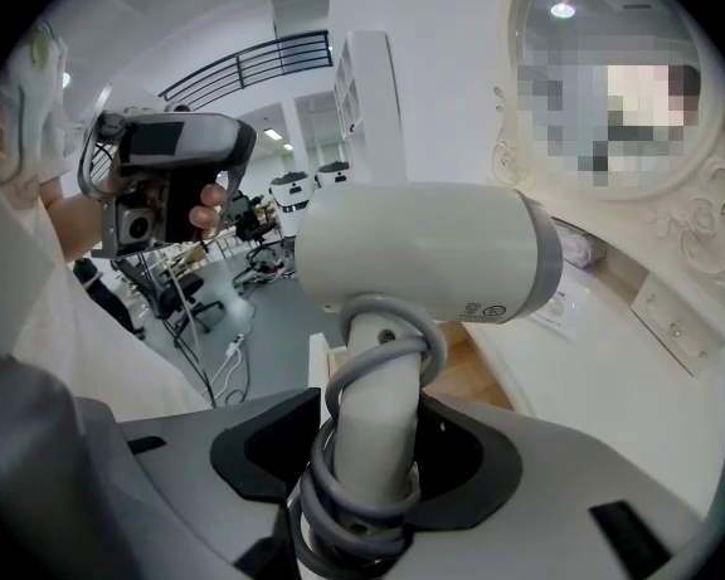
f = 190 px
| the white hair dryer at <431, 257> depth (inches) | 3.3 |
